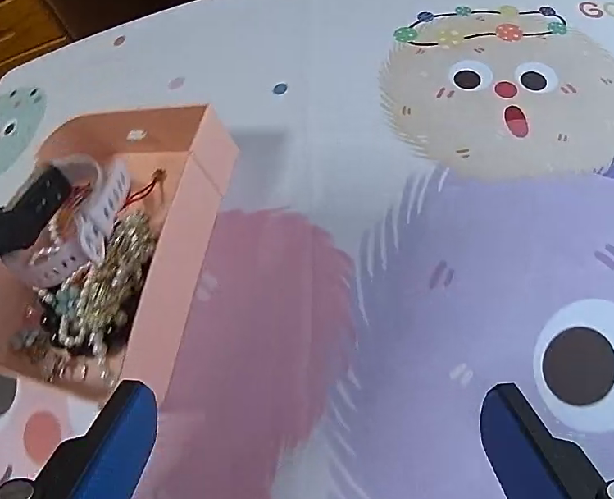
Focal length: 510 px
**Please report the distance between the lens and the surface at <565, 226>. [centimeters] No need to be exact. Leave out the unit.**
25

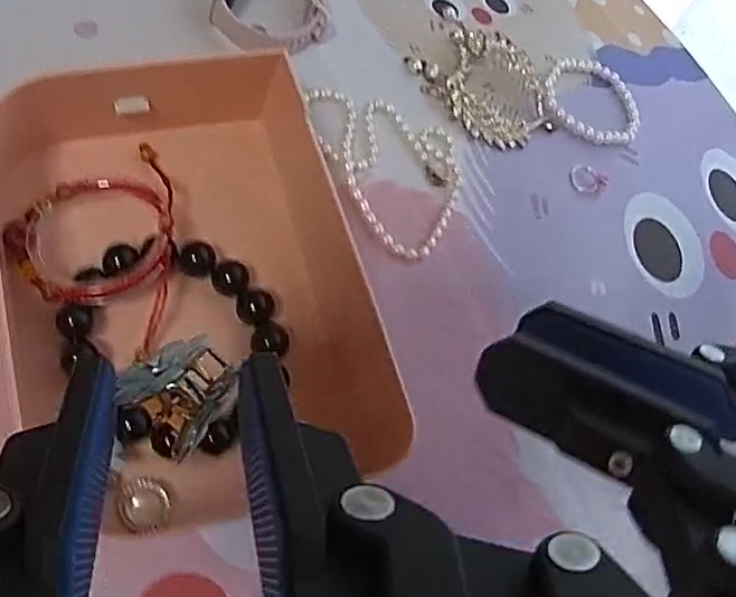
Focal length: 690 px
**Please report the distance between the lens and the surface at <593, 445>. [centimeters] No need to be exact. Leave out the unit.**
13

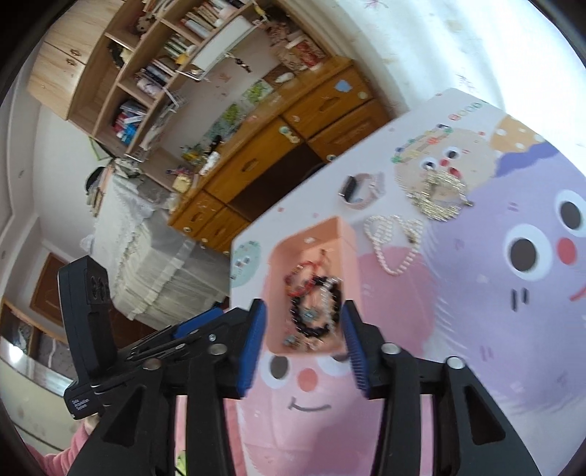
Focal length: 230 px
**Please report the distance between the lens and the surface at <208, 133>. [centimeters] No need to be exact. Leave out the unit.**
122

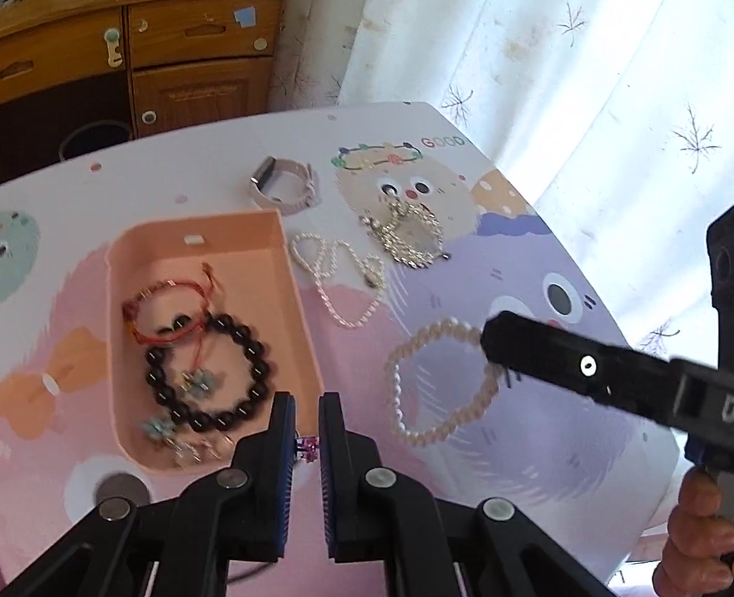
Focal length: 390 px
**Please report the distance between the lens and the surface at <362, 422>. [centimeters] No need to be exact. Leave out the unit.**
27

